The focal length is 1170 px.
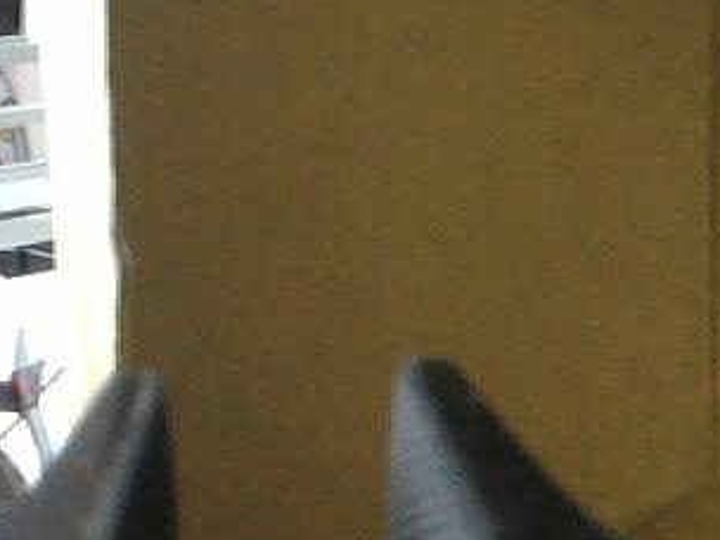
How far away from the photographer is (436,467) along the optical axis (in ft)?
0.32

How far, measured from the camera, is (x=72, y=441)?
0.10m

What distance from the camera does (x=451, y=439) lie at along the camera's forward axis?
10.1 cm

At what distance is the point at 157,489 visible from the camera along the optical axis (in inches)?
4.11

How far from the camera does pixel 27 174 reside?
1839 millimetres

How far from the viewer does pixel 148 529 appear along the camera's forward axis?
0.10 meters

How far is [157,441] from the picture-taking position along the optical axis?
0.10 meters

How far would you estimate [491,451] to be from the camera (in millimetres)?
99
